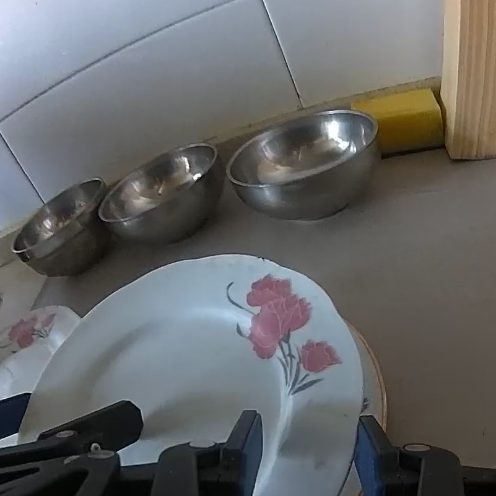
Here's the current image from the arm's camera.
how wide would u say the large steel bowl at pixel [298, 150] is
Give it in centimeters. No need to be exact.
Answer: About 10 centimeters
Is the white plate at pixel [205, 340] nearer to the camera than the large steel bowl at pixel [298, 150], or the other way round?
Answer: The white plate
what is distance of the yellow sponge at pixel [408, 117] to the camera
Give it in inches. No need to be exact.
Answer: About 13 inches
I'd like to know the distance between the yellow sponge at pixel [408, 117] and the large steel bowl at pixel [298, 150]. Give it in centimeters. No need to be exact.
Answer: About 9 centimeters
